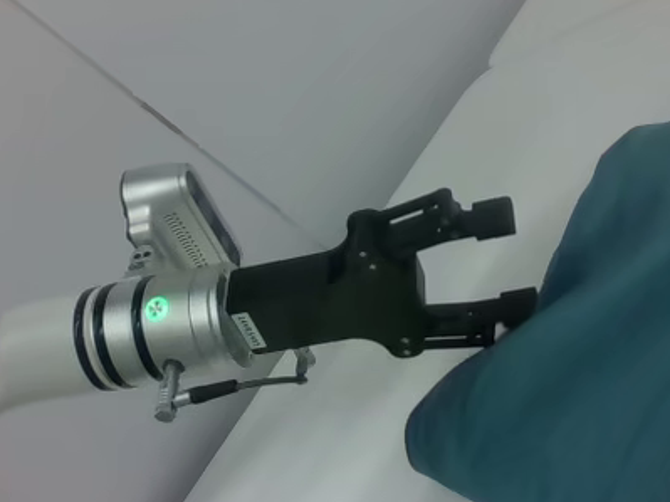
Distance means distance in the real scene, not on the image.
* **range the spot at (277, 237) to the spot at (324, 316):** 0.436m
* **closer: the spot at (397, 27) or the spot at (99, 316):** the spot at (99, 316)
* **the spot at (183, 240) distance to camera:** 0.574m
